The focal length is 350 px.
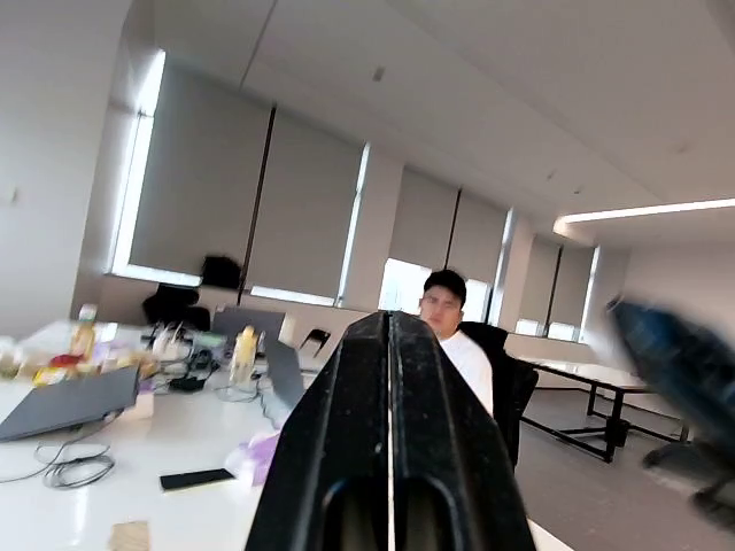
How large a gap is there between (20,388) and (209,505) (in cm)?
69.3

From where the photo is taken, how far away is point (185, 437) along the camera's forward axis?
2.578ft

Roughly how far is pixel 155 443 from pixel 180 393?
0.321m

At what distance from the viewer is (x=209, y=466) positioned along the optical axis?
69.2 centimetres

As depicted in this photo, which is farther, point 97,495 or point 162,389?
point 162,389

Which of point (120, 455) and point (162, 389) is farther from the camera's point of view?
point (162, 389)

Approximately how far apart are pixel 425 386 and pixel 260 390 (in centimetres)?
122.5

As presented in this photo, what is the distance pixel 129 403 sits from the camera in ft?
2.468

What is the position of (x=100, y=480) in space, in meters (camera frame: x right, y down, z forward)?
(-0.478, 0.312, 0.595)

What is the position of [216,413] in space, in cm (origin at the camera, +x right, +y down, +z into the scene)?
(-44.1, 31.3, 94.2)

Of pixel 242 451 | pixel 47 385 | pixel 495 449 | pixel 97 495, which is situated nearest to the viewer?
pixel 495 449

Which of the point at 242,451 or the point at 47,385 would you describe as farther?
the point at 47,385

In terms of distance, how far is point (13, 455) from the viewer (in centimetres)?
60.7

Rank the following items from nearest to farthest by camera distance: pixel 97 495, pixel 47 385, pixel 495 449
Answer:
pixel 495 449 < pixel 97 495 < pixel 47 385

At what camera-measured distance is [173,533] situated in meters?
0.510

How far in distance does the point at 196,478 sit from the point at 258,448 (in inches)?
4.52

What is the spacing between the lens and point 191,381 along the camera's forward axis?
3.598ft

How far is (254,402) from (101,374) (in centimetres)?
39.7

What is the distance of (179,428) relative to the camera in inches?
32.47

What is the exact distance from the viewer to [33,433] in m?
0.655

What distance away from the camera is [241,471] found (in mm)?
674

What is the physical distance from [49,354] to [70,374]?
0.177m

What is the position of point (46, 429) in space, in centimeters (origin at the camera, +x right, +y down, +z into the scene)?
(-64.2, 25.4, 66.7)
